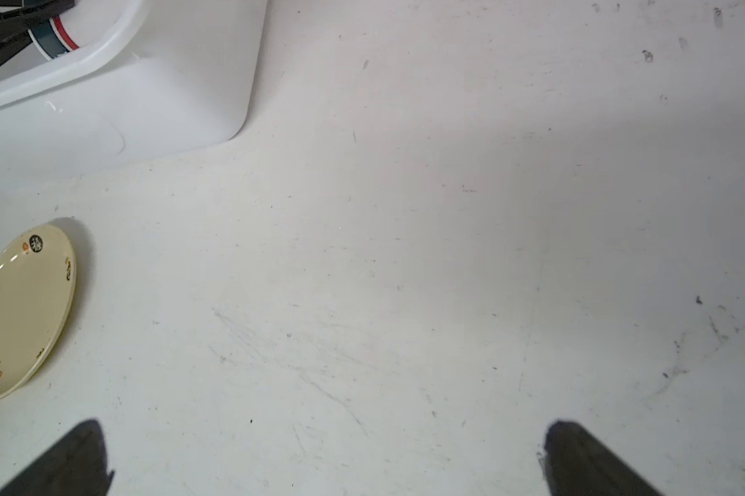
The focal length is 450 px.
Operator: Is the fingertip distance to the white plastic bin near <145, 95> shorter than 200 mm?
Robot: no
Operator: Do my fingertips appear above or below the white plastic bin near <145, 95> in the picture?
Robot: below
